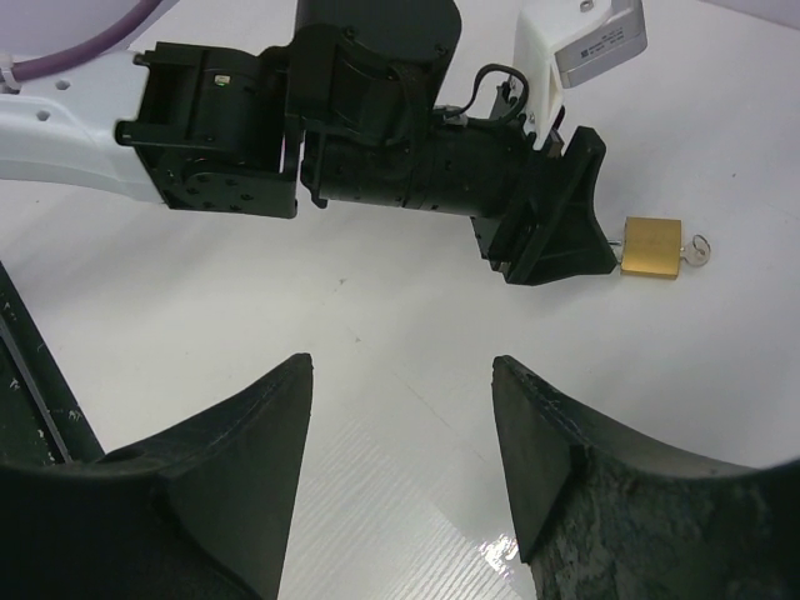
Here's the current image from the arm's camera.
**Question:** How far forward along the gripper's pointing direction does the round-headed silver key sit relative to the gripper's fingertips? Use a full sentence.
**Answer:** The gripper's remaining advance to be level with the round-headed silver key is 18.9 cm.

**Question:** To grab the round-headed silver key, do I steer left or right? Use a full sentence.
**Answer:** In this image, the round-headed silver key sits on the gripper's right.

